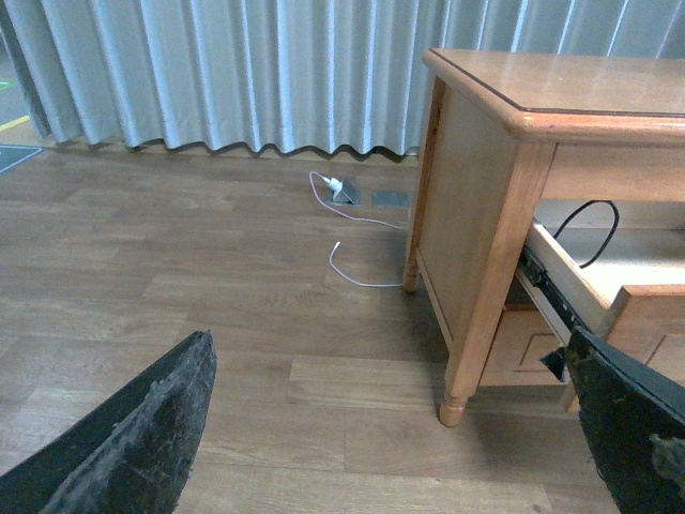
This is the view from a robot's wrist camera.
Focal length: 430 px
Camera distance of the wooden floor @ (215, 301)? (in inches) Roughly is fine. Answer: Somewhere near 38 in.
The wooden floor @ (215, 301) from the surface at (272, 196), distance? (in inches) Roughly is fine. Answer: 22 in
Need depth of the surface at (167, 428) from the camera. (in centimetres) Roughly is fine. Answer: About 8 cm from the camera.
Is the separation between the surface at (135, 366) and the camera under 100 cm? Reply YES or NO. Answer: YES
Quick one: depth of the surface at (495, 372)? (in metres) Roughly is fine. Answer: That's 0.61 m.
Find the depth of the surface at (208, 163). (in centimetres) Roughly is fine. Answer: Roughly 165 cm from the viewpoint.
